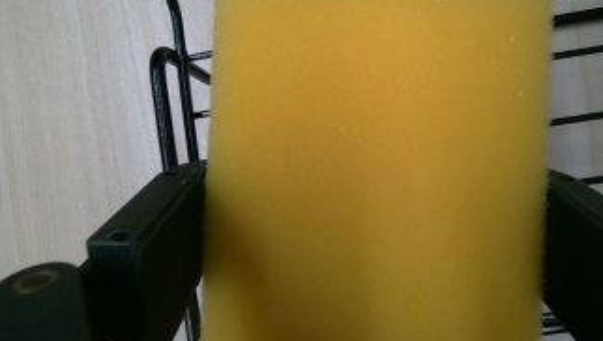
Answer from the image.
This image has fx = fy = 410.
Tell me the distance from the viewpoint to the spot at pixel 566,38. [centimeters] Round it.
14 cm.
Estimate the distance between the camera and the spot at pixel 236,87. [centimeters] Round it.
8 cm.
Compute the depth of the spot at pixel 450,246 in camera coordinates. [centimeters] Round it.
7 cm.
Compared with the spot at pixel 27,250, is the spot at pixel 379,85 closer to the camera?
Yes.
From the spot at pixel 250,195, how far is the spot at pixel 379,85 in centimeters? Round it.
3 cm.
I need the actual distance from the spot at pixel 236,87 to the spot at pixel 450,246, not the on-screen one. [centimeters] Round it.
5 cm.
